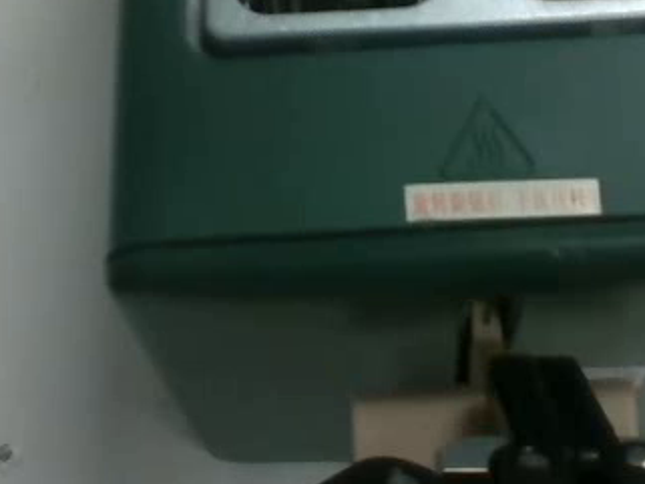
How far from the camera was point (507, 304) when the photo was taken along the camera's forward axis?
20.0cm

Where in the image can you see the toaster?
(497,125)

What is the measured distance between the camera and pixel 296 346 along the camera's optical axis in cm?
22.1

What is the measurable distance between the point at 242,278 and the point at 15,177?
8.03 inches

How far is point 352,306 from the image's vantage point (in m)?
0.199

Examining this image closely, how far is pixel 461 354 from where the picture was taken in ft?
0.746

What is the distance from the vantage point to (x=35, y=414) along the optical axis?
1.142ft

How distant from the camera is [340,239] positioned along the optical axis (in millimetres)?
191

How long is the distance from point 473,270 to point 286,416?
9.8 centimetres

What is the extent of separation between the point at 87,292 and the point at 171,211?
17.5 cm

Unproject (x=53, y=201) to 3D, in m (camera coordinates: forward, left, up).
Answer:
(0.373, 0.082, 0.012)

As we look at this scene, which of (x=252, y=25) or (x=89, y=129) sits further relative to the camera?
(x=89, y=129)

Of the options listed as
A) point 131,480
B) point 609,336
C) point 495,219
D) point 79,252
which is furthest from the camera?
point 79,252

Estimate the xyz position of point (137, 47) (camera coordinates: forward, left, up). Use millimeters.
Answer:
(206, 31, 33)

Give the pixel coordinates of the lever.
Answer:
[414,426]

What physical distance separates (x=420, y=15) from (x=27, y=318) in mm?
197

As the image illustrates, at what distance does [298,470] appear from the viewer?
0.337 meters

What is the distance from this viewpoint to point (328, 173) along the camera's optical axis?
0.194 meters

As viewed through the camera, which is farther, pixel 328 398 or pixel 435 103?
pixel 328 398
